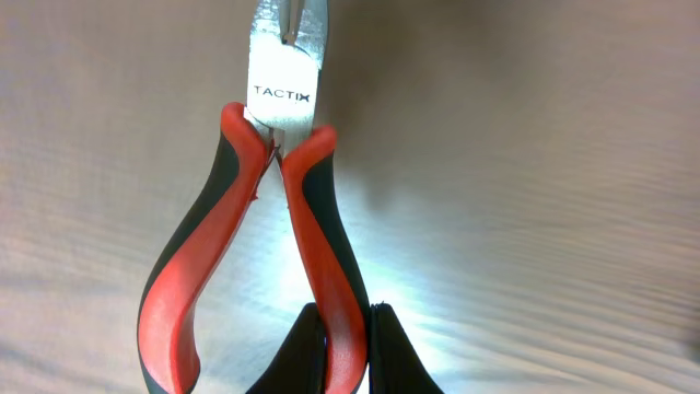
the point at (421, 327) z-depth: 8in
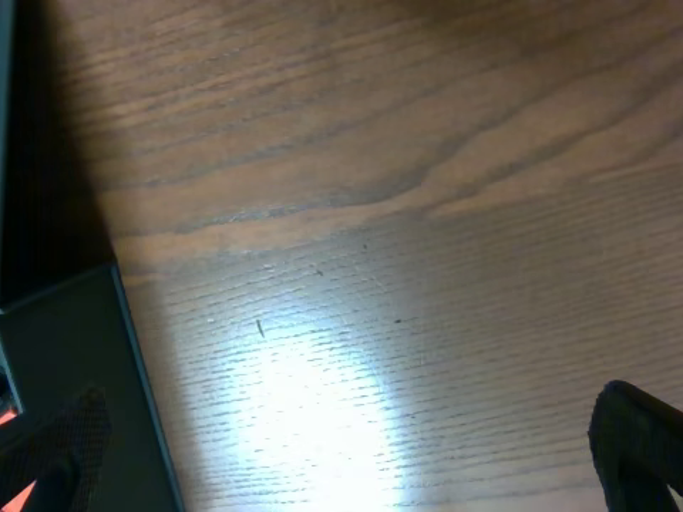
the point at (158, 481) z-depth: 10in
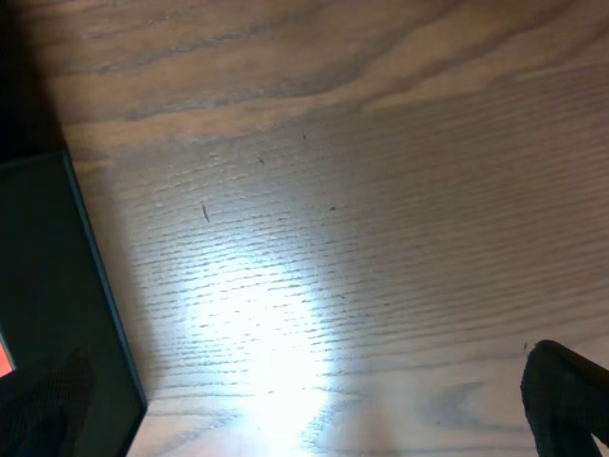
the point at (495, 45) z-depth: 8in
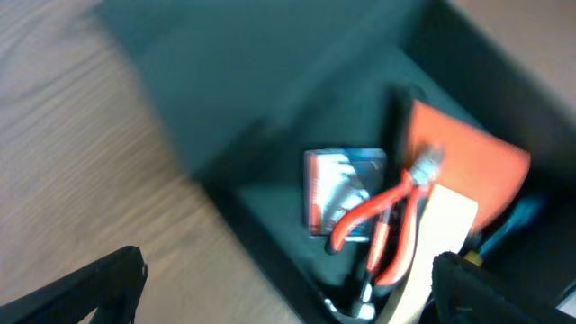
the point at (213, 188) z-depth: 10in
